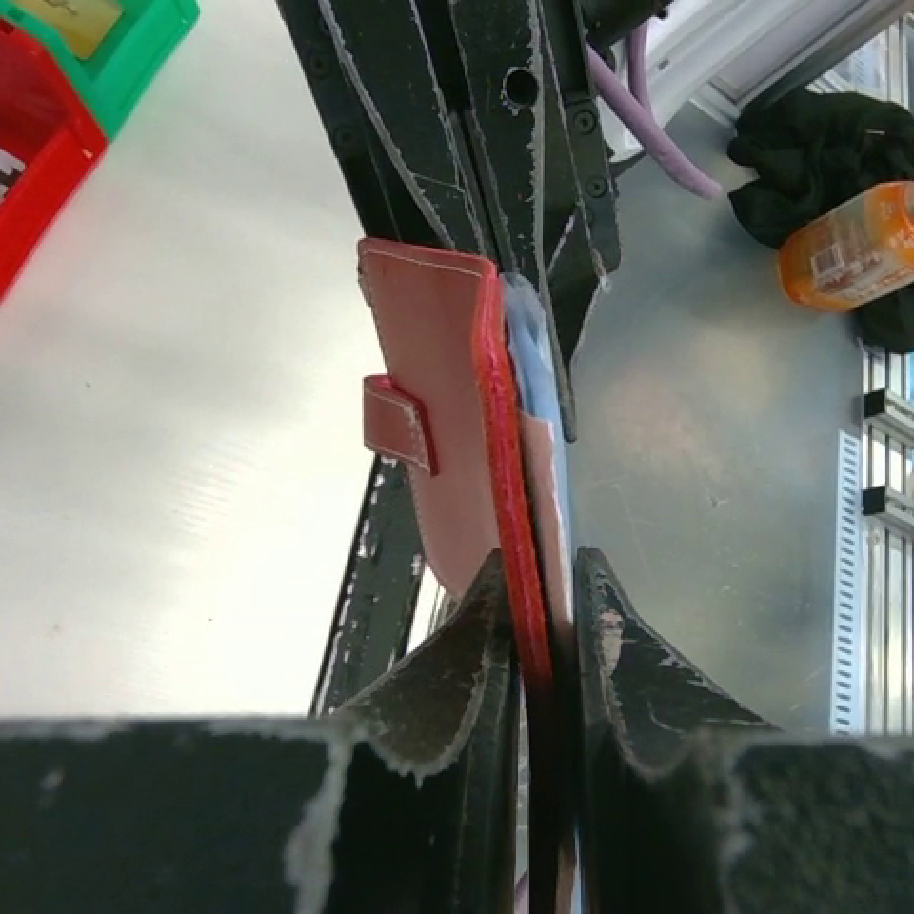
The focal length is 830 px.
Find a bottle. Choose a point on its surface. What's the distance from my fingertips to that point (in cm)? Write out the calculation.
Where the fingertips would meet: at (547, 562), depth ~ 14.9 cm
Bottle: at (878, 242), depth ~ 75.6 cm
Ahead = object depth - fingertip depth = 75.6 - 14.9 = 60.7 cm
Right of the fingertips ~ 29.8 cm
Down from the fingertips ~ -21.8 cm
Straight-line distance = sqrt(ahead**2 + right**2 + down**2) = sqrt(60.7**2 + 29.8**2 + (-21.8)**2) = 71.0 cm
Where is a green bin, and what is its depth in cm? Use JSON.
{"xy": [109, 77], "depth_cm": 46.6}
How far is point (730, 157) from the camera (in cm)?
85.4
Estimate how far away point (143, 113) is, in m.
0.52
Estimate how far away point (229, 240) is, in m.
0.53
